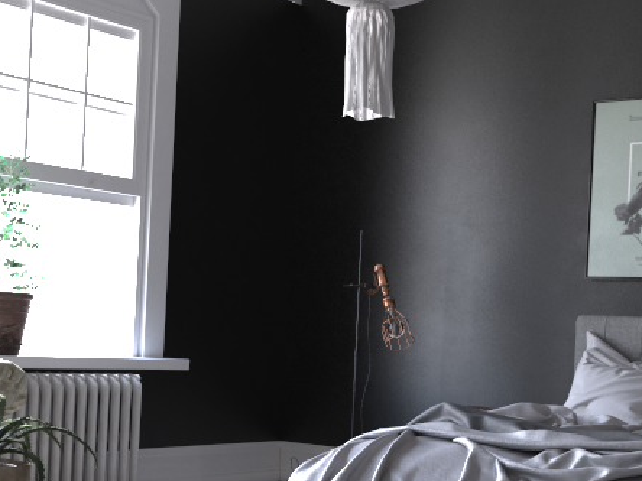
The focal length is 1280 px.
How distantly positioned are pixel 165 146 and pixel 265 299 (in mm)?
1521

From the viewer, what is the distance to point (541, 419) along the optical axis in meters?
6.26

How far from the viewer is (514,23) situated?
8300mm

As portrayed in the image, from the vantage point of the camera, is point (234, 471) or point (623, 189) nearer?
point (623, 189)

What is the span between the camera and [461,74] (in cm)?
850

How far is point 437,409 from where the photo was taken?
600 cm

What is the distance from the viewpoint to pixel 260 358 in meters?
8.97

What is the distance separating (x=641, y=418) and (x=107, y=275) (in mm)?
3418

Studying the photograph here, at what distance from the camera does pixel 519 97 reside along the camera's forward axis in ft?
27.0

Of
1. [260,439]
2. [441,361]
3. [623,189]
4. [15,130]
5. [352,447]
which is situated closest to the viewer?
[352,447]

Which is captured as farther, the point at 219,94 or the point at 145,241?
the point at 219,94

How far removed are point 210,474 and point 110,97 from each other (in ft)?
8.49

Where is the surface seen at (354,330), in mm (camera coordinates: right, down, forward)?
(233, 620, 8827)

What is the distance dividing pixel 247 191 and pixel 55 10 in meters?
2.04

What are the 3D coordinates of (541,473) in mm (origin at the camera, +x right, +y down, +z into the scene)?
(853, 901, 4932)

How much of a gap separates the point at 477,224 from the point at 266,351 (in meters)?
1.79

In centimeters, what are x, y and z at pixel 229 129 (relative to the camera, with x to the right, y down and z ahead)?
(-62, -75, 872)

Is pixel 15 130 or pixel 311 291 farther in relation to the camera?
pixel 311 291

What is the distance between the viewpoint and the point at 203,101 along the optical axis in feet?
27.9

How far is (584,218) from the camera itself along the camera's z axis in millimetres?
7877

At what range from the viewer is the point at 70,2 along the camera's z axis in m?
7.45

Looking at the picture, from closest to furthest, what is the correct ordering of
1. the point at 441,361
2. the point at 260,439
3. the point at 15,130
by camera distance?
the point at 15,130 → the point at 441,361 → the point at 260,439

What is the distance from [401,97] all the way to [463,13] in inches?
27.0
